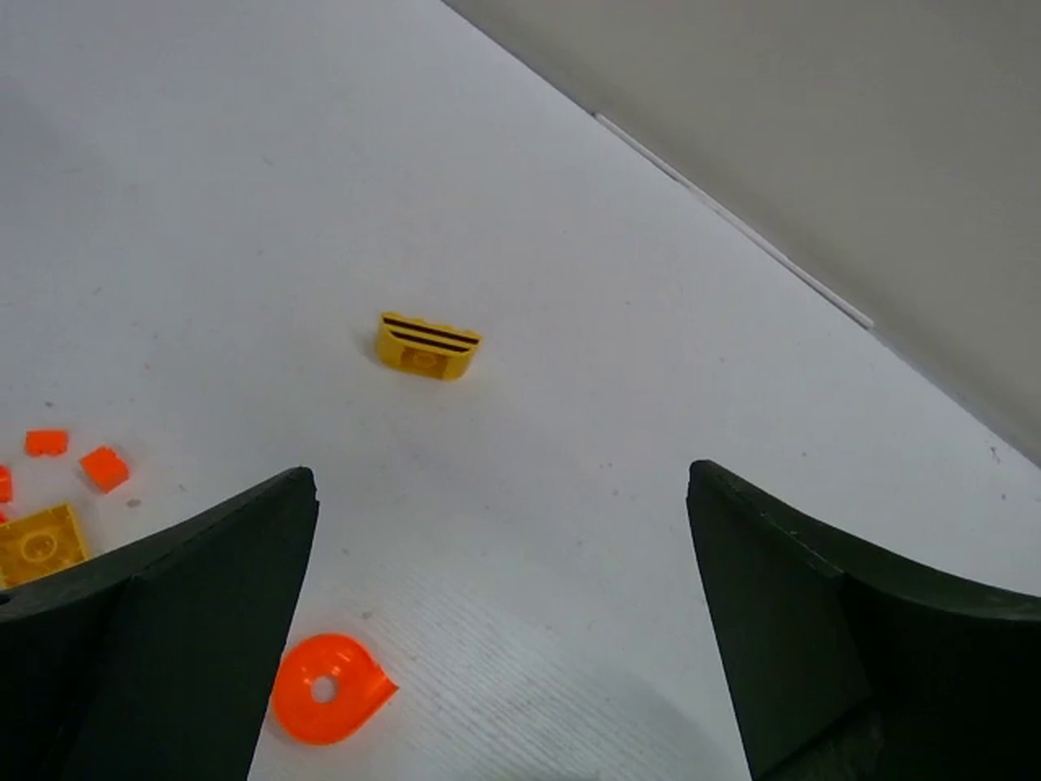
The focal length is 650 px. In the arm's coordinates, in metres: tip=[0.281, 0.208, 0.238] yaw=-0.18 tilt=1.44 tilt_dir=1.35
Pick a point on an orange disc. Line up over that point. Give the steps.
Orange disc: pixel (334, 658)
Where the gripper would land: (379, 652)
Offset right in the picture ≈ -0.023 m
Offset up in the picture ≈ -0.007 m
Picture right, in the arm's axes = (cos(yaw), sin(yaw)) = (cos(-0.18), sin(-0.18)) = (0.984, -0.179)
Picture up, in the arm's axes = (-sin(yaw), cos(yaw)) = (0.179, 0.984)
Move = offset right · picture right + offset up · picture up = -0.023 · (0.984, -0.179) + (-0.007) · (0.179, 0.984) = (-0.024, -0.003) m
New position = tip + move = (0.281, 0.208) + (-0.024, -0.003) = (0.257, 0.205) m
Distance to move = √((-0.024)² + (-0.003)²) = 0.024 m
Lined up to begin with (within 0.02 m)? 0.024 ≥ 0.02, so no
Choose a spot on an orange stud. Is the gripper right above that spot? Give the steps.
Orange stud: pixel (103, 464)
Where the gripper would land: (379, 652)
Offset right in the picture ≈ -0.146 m
Offset up in the picture ≈ 0.075 m
Picture right, in the arm's axes = (cos(yaw), sin(yaw)) = (cos(-0.18), sin(-0.18)) = (0.984, -0.179)
Picture up, in the arm's axes = (-sin(yaw), cos(yaw)) = (0.179, 0.984)
Move = offset right · picture right + offset up · picture up = -0.146 · (0.984, -0.179) + 0.075 · (0.179, 0.984) = (-0.130, 0.100) m
New position = tip + move = (0.281, 0.208) + (-0.130, 0.100) = (0.151, 0.308) m
Distance to move = √((-0.130)² + 0.100²) = 0.164 m
Lined up (within 0.02 m)? 0.164 ≥ 0.02, so no
